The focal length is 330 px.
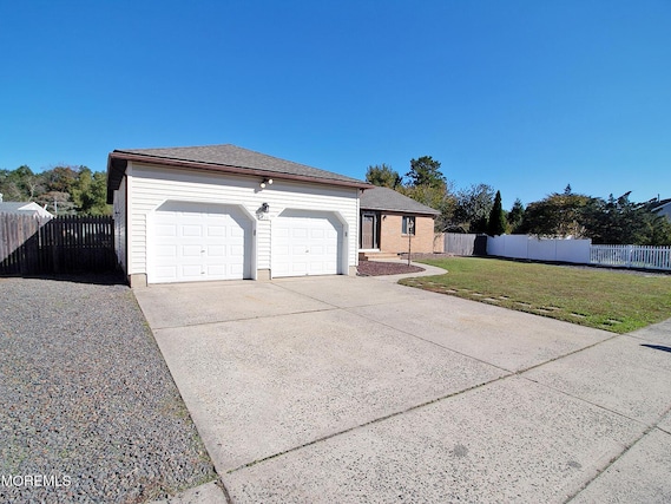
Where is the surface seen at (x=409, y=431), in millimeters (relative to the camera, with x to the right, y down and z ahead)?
(605, 1462, 2664)

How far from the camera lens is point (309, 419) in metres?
2.79

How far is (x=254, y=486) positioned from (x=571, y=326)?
21.0 feet

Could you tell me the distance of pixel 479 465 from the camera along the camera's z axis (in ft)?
7.47

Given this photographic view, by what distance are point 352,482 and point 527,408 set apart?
199cm

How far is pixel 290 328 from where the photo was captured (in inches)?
212

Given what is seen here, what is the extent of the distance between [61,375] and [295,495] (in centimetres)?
299

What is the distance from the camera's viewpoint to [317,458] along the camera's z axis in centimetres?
229

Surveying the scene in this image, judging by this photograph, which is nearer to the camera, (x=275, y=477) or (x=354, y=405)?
(x=275, y=477)

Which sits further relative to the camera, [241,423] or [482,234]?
[482,234]

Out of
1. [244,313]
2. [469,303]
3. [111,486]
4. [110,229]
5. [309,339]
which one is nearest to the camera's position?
[111,486]

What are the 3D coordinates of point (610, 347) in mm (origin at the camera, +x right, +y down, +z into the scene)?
(4160, 1449, 5002)

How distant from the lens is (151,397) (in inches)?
120

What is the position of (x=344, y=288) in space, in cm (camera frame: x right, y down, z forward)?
(27, 105, 932)

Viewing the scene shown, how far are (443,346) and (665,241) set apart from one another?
21108 mm

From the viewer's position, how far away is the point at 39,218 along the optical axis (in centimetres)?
1039

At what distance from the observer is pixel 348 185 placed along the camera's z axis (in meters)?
11.4

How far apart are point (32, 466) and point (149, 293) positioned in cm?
626

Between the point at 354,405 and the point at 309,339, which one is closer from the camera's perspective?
the point at 354,405

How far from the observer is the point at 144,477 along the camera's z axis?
2017mm

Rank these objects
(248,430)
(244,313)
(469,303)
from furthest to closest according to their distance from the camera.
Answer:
1. (469,303)
2. (244,313)
3. (248,430)

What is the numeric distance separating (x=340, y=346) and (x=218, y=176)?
22.4 ft

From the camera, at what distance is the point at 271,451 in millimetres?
2350
